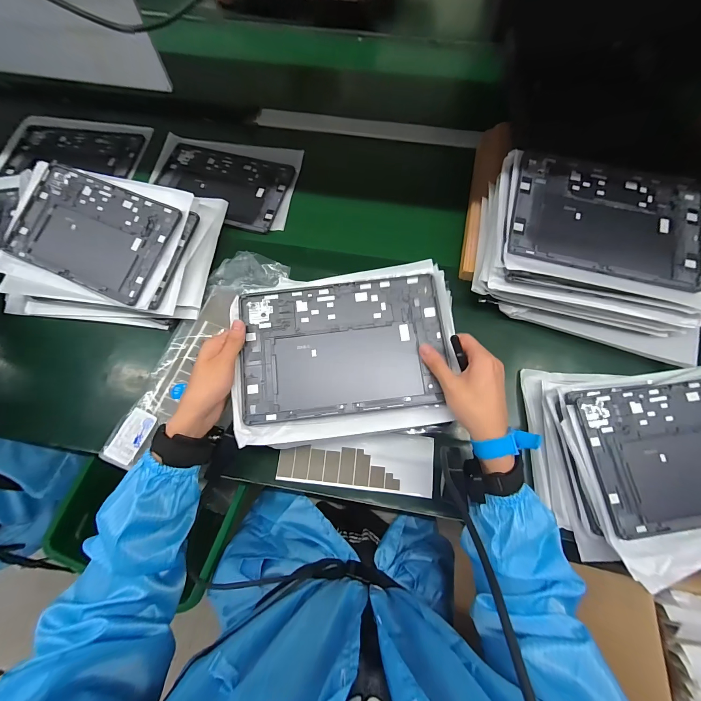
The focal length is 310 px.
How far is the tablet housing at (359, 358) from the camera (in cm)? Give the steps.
Edge pixels: (240, 360), (452, 336)
Physical size ≈ 26.8 cm
Size in the image = sqrt((452 - 240)^2 + (360 - 336)^2) = 213 px
Distance from the camera = focal length * physical size / size in the image = 310 * 26.8 / 213 = 39.0 cm
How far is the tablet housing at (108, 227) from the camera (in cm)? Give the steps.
Edge pixels: (11, 214), (171, 258)
Physical size ≈ 26.6 cm
Size in the image = sqrt((171 - 11)^2 + (258 - 214)^2) = 166 px
Distance from the camera = focal length * physical size / size in the image = 310 * 26.6 / 166 = 49.7 cm
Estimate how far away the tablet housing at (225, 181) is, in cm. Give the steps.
Edge pixels: (157, 174), (283, 200)
Physical size ≈ 24.9 cm
Size in the image = sqrt((283 - 157)^2 + (200 - 174)^2) = 129 px
Distance from the camera = focal length * physical size / size in the image = 310 * 24.9 / 129 = 59.8 cm
